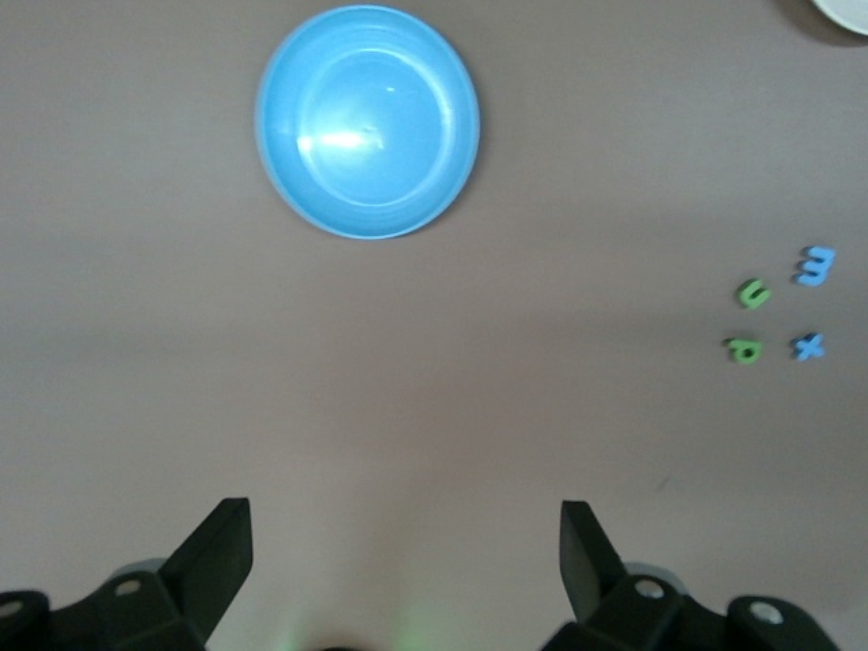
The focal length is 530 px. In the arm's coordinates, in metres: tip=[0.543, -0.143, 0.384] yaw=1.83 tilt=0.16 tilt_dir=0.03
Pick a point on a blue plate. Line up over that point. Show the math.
Blue plate: at (369, 109)
Spot straight below the gripper: (442, 299)
Gap right in the picture ~ -0.065 m
Gap up in the picture ~ 0.184 m
Picture right, in the arm's axes = (cos(yaw), sin(yaw)) = (cos(1.83), sin(1.83)) = (-0.256, 0.967)
Picture up, in the arm's axes = (-sin(yaw), cos(yaw)) = (-0.967, -0.256)
Move = gap right * picture right + gap up * picture up = -0.065 * (-0.256, 0.967) + 0.184 * (-0.967, -0.256) = (-0.161, -0.110) m
Goal = tip + move = (0.543, -0.143) + (-0.161, -0.110) = (0.382, -0.253) m
Length of the move = sqrt((-0.161)**2 + (-0.110)**2) = 0.195 m
Lined up before the move (within 0.02 m)? 0.195 >= 0.02, so no
